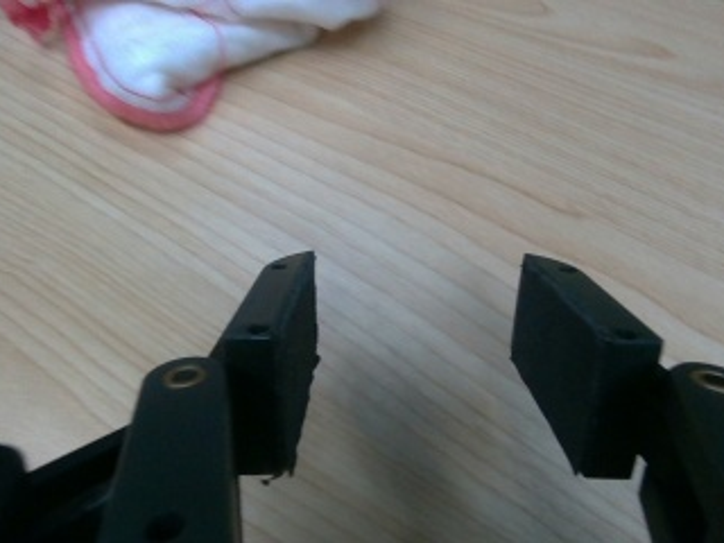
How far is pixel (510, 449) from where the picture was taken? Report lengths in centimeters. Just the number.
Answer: 11.3
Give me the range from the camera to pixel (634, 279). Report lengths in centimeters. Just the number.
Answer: 13.6
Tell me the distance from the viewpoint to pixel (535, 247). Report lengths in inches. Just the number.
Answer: 5.5
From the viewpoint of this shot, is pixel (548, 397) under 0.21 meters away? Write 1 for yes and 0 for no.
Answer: 1
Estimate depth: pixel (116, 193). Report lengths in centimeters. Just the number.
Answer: 14.8
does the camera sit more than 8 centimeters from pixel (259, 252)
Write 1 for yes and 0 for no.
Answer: 1
